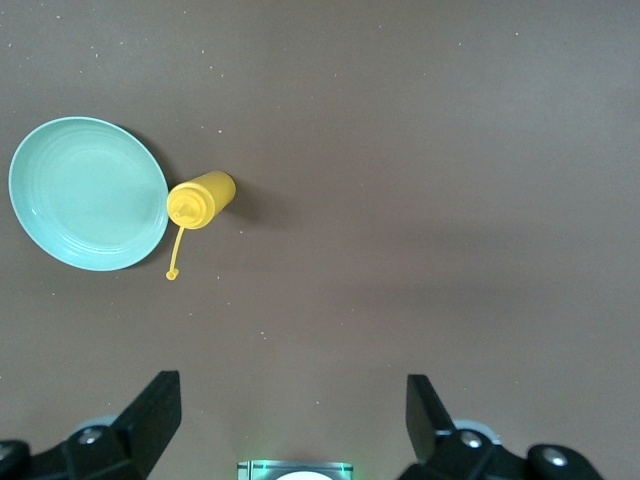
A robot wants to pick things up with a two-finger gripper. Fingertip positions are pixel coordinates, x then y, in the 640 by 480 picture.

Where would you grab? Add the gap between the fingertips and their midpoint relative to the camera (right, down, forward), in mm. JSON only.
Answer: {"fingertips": [[153, 201], [238, 206]], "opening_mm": 87, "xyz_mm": [-131, -39, 400]}

